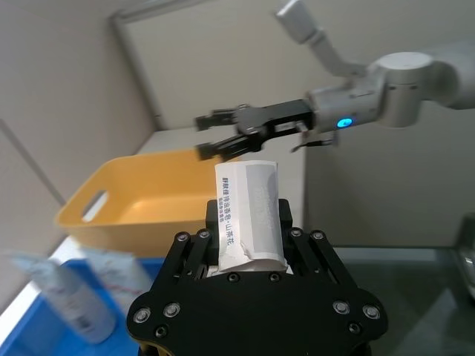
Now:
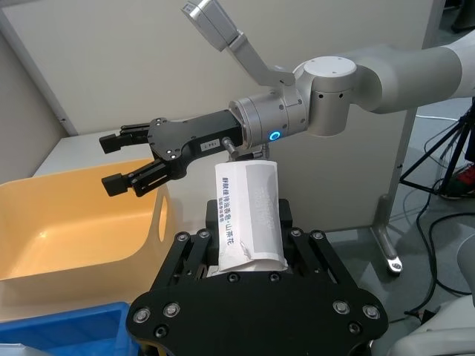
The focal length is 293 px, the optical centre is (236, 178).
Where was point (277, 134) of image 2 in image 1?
[346, 122]
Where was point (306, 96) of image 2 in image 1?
[378, 87]
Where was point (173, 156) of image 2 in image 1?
[253, 132]
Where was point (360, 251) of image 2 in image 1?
[436, 274]
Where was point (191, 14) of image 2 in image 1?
[278, 14]
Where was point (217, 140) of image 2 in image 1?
[291, 123]
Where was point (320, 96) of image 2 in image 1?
[392, 88]
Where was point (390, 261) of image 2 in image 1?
[472, 289]
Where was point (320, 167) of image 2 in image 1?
[395, 177]
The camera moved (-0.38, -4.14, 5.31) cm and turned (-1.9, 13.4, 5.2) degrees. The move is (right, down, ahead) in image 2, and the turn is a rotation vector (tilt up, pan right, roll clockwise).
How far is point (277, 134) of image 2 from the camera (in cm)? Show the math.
In image 1: (346, 122)
Lens distortion: small
Corrected for the turn = (346, 122) rotated by (1.9, -13.4, -5.2) degrees = (268, 109)
Shift in y = 109 - 134 = -25 px
Pixels from centre = 109 - 178 = -69 px
Depth = (focal length * move down - pixels from centre * move ahead) / shift = (293 * (-4.14) - (-69) * 5.31) / (-25) = (-1213.02 - (-366.39)) / (-25) = -846.63 / (-25) = 33.9 cm
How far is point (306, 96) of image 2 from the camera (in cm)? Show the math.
In image 1: (378, 87)
Lens distortion: small
Corrected for the turn = (378, 87) rotated by (1.9, -13.4, -5.2) degrees = (293, 75)
Shift in y = 75 - 96 = -21 px
Pixels from centre = 75 - 178 = -103 px
Depth = (focal length * move down - pixels from centre * move ahead) / shift = (293 * (-4.14) - (-103) * 5.31) / (-21) = (-1213.02 - (-546.93)) / (-21) = -666.09 / (-21) = 31.7 cm
